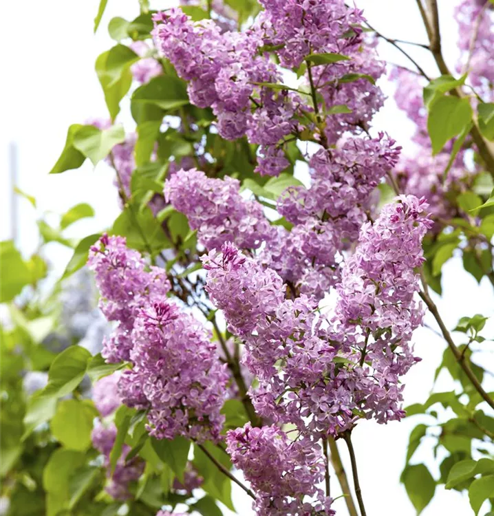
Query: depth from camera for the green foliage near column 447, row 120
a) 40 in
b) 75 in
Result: a
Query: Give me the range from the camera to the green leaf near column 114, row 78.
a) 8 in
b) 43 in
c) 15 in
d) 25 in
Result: b
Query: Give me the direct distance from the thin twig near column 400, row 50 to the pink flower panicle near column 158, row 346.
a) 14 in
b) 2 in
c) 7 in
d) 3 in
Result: a
